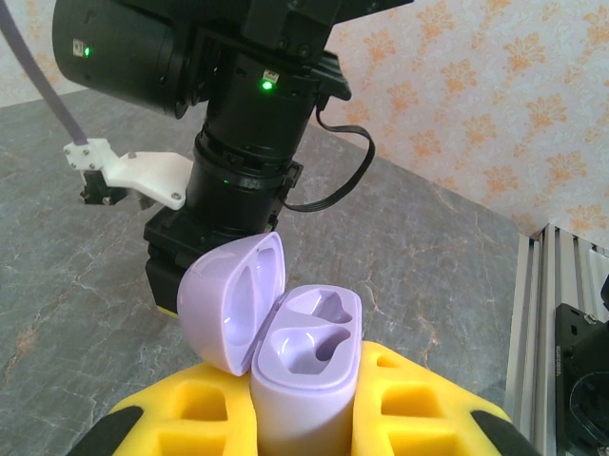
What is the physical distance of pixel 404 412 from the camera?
0.227ft

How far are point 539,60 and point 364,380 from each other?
0.639 m

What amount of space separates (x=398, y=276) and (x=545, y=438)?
0.199 metres

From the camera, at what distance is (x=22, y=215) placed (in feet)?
1.229

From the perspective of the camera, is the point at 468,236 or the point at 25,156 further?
the point at 468,236

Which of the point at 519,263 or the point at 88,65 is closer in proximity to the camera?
the point at 88,65

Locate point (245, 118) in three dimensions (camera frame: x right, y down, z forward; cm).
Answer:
(-2.8, -5.7, 19.2)

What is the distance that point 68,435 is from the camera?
0.801ft

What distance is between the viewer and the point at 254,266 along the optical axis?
86 mm

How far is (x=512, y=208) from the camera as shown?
65.2 cm

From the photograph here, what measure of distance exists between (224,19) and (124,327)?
0.829ft

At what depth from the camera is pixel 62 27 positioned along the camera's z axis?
0.557 feet

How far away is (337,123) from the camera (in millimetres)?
745

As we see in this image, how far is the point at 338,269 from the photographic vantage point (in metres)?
0.425

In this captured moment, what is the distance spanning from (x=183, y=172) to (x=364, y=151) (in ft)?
1.554

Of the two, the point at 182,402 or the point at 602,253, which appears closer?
the point at 182,402

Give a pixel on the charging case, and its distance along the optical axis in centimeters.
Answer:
(309, 357), 7.7 centimeters

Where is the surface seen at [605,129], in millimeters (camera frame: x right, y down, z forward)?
(443, -144, 538)
